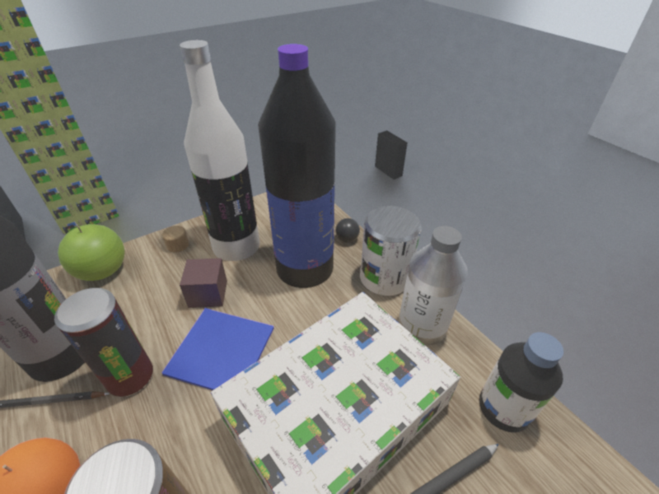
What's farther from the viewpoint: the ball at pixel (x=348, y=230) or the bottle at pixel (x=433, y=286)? The ball
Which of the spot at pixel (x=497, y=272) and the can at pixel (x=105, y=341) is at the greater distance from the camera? The spot at pixel (x=497, y=272)
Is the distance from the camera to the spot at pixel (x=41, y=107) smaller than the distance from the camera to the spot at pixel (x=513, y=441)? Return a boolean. False
